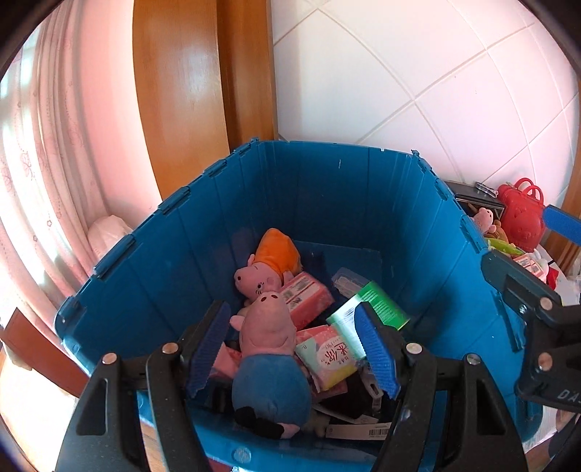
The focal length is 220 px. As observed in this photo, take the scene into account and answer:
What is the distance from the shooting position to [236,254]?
436mm

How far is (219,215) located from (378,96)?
1.871ft

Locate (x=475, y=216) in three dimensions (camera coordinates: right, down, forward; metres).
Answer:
(0.595, -0.093, 0.531)

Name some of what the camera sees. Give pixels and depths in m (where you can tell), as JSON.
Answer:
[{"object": "crate", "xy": [326, 196], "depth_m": 0.558}, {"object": "green box", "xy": [385, 306]}, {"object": "pink pad pack", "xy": [330, 357], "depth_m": 0.250}]

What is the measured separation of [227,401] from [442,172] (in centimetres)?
87.6

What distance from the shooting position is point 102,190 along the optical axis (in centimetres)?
86.9

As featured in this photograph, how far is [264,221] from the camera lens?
556 mm

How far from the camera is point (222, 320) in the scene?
0.10m

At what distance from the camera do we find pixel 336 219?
0.59 meters

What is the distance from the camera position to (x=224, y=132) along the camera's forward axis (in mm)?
518

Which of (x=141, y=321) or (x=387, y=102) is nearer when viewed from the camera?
(x=141, y=321)

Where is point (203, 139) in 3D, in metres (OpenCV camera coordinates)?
(-0.237, -0.290, 0.535)

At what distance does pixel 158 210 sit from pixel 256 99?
1.419ft

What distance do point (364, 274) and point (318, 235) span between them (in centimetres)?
17.1

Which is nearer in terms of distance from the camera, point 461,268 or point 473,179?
point 461,268

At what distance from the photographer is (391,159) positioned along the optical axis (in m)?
0.47

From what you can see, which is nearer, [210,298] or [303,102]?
[210,298]

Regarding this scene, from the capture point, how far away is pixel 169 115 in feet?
1.60
